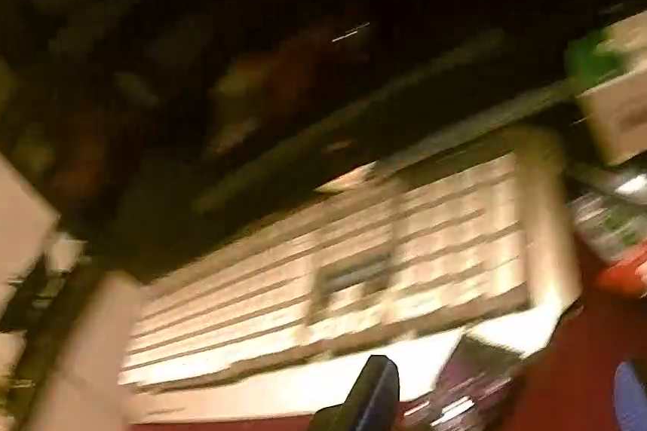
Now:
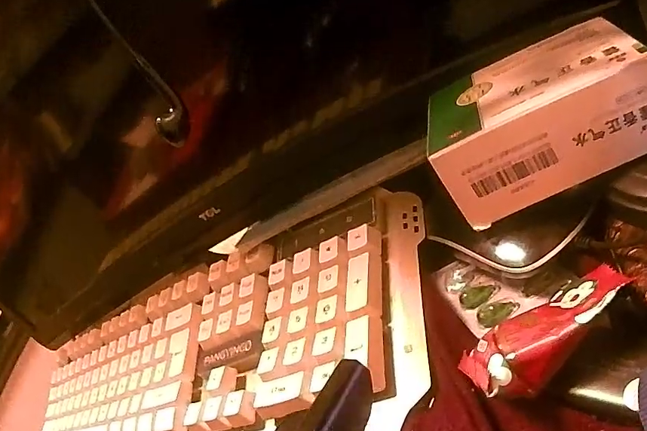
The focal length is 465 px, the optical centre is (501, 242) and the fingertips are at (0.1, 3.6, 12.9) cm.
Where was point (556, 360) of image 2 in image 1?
out of view
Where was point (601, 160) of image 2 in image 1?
out of view
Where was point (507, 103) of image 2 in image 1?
out of view
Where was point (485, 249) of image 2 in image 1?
[619, 181]
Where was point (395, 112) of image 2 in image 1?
[530, 56]
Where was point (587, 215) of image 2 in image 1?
out of view
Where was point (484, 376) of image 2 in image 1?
[628, 286]
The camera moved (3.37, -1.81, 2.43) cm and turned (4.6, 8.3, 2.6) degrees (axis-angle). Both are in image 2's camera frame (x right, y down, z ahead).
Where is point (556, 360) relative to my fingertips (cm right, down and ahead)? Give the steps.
Match in image 1: out of view, so can't triangulate
Estimated depth ≈ 14.7 cm
Right of the camera = (x - centre x) * depth / focal length = (556 - 501) * 14.7 / 465 = 1.7 cm
Down from the camera = (y - centre y) * depth / focal length = (360 - 242) * 14.7 / 465 = 3.7 cm
From the fingertips = (right, down, depth) - fingertips = (1.7, 3.7, 14.7) - (0.1, 3.6, 12.9) = (1.6, 0.1, 1.8) cm
Between the fingers? no
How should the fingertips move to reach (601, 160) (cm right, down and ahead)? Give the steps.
Match in image 1: out of view, so can't triangulate
Estimated depth ≈ 18.8 cm
Right of the camera = (x - centre x) * depth / focal length = (601 - 501) * 18.8 / 465 = 4.0 cm
Down from the camera = (y - centre y) * depth / focal length = (160 - 242) * 18.8 / 465 = -3.3 cm
From the fingertips = (right, down, depth) - fingertips = (4.0, -3.3, 18.8) - (0.1, 3.6, 12.9) = (3.9, -6.9, 5.9) cm
Between the fingers? no
